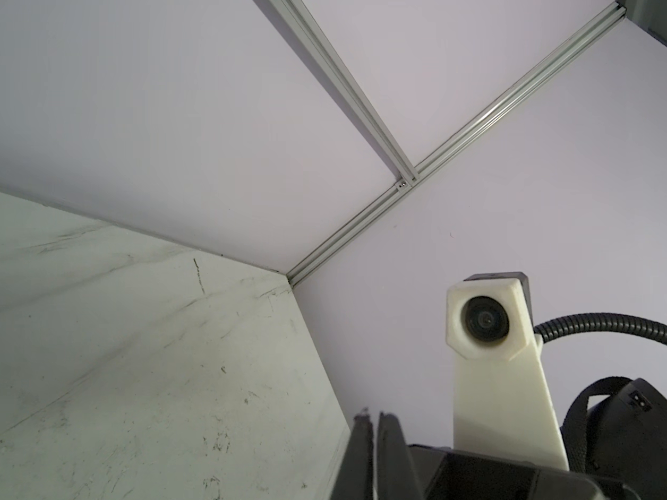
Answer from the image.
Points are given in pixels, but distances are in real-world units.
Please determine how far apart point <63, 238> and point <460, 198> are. 693 mm
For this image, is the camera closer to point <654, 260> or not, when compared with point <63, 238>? no
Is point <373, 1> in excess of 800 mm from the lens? no
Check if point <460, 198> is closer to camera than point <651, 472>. no
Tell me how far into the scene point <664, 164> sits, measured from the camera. 598 mm
